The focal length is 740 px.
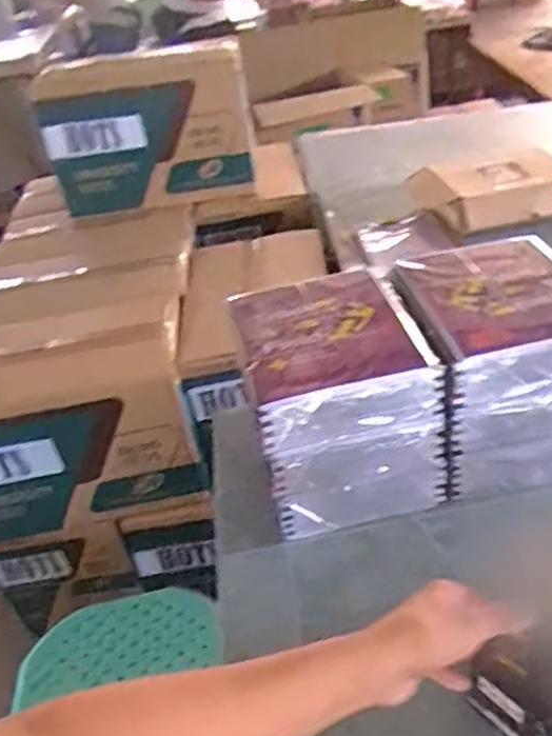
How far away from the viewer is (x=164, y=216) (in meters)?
1.805

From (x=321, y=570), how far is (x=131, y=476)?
29.66 inches

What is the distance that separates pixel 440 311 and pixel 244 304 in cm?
20.6

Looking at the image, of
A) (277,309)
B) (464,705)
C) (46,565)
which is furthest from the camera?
(46,565)

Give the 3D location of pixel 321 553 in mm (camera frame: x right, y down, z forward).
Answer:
(44, 176, 690)

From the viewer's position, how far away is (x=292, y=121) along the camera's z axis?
268.1 cm

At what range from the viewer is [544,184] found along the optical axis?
4.775 feet

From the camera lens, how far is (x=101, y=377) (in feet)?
4.257

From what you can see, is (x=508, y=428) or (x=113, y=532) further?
(x=113, y=532)

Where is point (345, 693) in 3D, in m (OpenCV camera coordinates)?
(0.040, 0.189, 0.417)

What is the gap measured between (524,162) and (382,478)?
1.081 metres

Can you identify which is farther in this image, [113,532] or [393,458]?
[113,532]

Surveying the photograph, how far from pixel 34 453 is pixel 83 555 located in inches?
10.48

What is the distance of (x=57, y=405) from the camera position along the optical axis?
1.303 metres

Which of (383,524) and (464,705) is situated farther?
(383,524)

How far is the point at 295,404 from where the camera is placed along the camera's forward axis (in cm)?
60.9

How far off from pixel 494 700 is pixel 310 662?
0.533 ft

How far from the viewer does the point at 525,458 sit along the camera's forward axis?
26.93 inches

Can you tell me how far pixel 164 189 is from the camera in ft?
6.063

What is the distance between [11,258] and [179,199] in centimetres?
42.7

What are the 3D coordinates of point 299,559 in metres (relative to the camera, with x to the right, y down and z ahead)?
(0.023, 0.183, 0.693)

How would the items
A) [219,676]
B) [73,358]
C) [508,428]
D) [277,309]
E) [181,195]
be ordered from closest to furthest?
[219,676]
[508,428]
[277,309]
[73,358]
[181,195]

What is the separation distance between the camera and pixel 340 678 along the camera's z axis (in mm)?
418
